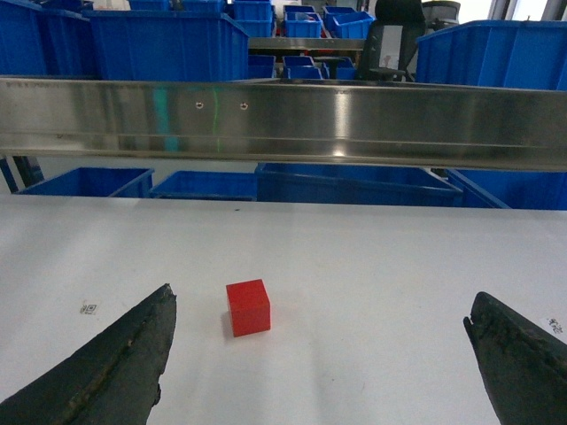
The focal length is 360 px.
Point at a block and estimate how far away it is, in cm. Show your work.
Location: (249, 306)
Endpoints: (245, 282), (254, 333)
Span in the image = sqrt((254 - 245)^2 + (333 - 282)^2) = 52 px
Actual span: about 4.8 cm
Depth = focal length * actual span / span in the image = 360 * 4.8 / 52 = 33.2 cm
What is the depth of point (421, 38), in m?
1.185
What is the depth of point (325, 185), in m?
0.810
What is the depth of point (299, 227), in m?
0.493
